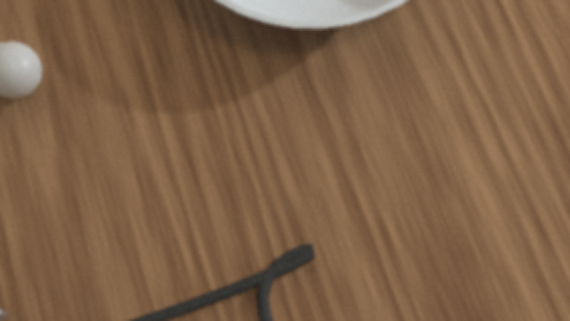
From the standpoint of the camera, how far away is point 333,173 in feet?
1.303

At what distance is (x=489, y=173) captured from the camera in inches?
15.56

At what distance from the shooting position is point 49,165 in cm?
40.2

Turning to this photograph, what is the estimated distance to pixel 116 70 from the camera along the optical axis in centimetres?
41.8

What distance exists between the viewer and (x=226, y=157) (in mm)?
401

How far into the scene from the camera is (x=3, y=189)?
39.9 centimetres

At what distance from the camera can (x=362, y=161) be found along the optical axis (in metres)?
0.399
